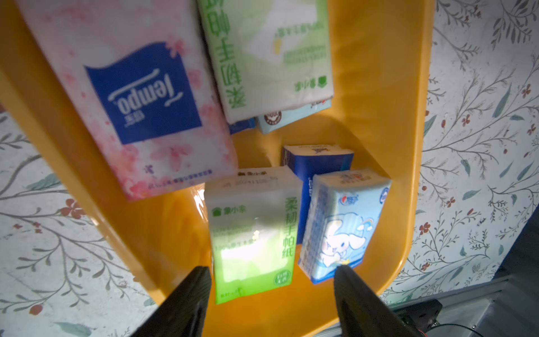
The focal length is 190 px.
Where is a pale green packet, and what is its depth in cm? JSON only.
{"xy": [268, 39], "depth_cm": 7.1}
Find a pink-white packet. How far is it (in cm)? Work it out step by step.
Location: (124, 53)
Edge pixels: (72, 101), (208, 65)
Size in the image = √((208 - 72)² + (101 - 65)²) = 141 px
Physical size ≈ 4.9 cm
Depth = focal length · physical size / size in the image = 190 · 4.9 / 141 = 6.6 cm
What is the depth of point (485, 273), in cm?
35.0
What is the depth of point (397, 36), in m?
0.094
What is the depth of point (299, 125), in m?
0.151
